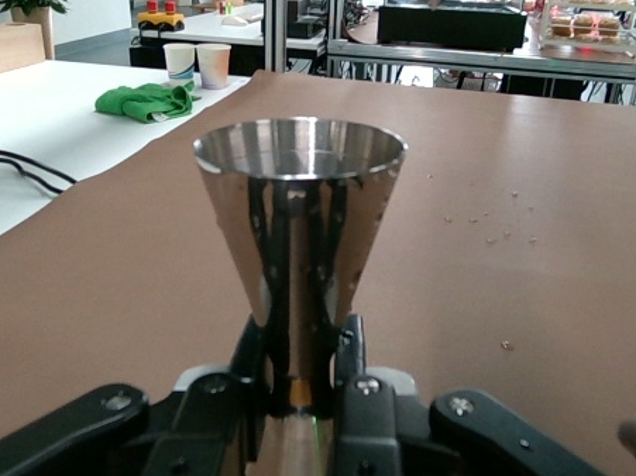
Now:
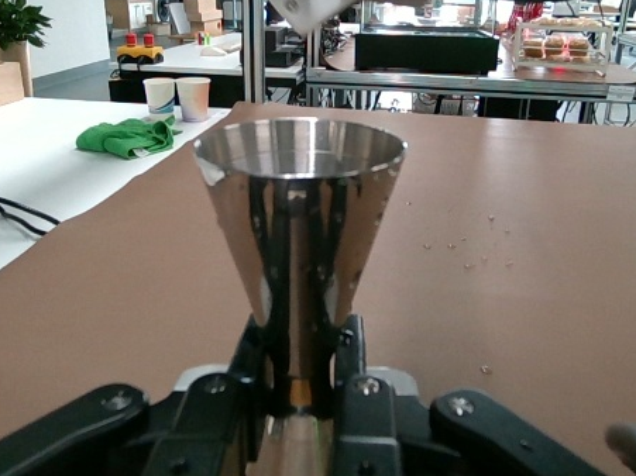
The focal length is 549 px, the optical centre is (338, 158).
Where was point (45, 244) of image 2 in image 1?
[60, 203]
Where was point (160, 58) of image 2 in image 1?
[180, 25]
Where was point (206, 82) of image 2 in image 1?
[227, 49]
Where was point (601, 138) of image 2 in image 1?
[629, 119]
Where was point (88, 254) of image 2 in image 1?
[103, 213]
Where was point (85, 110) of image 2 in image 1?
[105, 74]
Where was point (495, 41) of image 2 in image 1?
[522, 18]
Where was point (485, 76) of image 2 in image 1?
[510, 54]
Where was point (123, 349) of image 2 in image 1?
[135, 309]
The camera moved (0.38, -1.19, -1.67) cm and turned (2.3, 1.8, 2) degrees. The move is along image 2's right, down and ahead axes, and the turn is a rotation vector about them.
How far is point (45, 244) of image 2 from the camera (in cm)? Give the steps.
Same point in image 1: (60, 203)
Lens distortion: small
Without the rotation = (60, 203) rotated by (-2.3, -1.8, -2) degrees = (39, 236)
Parallax in y = 236 - 244 = -8 px, too small to triangulate
Estimated depth ~ 60.7 cm
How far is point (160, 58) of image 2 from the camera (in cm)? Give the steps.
Same point in image 1: (180, 25)
Lens distortion: small
Without the rotation = (180, 25) rotated by (-2.3, -1.8, -2) degrees = (158, 53)
Parallax in y = 53 - 58 = -5 px, too small to triangulate
Estimated depth ~ 196.9 cm
